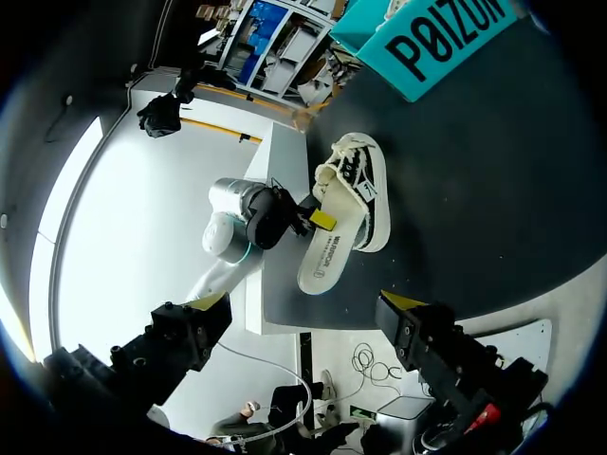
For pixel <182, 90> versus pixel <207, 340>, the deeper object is pixel <182, 90>.
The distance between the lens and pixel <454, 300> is 19.4 centimetres.
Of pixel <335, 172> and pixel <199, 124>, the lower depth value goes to pixel <335, 172>.
